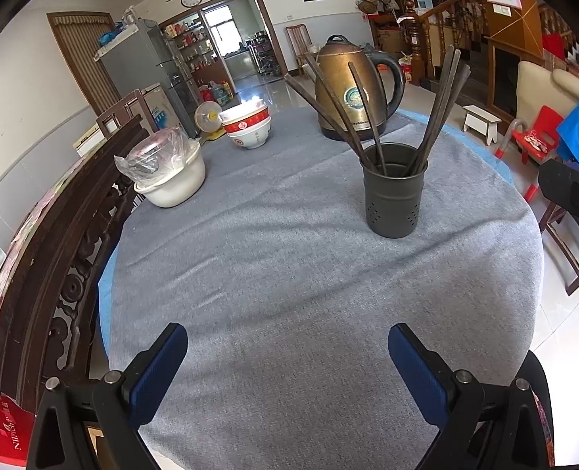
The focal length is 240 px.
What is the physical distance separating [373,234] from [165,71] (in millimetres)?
2888

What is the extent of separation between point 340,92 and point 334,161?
5.68 inches

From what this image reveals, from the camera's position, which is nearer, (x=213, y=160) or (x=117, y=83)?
(x=213, y=160)

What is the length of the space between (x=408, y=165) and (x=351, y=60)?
0.280 meters

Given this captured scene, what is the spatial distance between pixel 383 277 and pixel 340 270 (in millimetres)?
53

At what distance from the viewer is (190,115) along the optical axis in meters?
2.537

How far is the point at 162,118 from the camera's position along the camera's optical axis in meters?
1.806

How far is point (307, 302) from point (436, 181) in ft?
0.960

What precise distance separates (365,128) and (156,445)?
0.633 metres

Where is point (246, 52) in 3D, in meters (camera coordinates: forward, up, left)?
(3.744, 3.617, 0.820)

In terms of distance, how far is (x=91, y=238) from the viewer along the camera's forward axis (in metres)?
0.435

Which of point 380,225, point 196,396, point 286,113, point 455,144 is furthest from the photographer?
point 286,113

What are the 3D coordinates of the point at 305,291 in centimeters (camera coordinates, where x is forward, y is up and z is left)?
(28.2, -6.6, -1.9)

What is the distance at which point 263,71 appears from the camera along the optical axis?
4.005 m

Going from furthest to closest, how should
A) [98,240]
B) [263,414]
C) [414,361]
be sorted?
[98,240]
[263,414]
[414,361]

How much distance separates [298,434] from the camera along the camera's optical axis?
0.171 meters

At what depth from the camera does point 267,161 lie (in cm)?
51.0

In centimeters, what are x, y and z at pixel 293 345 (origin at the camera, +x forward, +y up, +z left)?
(24.1, -11.8, -0.5)

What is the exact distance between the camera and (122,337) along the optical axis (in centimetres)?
29.9

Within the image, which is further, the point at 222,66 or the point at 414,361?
the point at 222,66

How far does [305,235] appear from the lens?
0.339m

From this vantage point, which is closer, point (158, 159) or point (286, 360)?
point (286, 360)

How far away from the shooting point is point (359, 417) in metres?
0.171
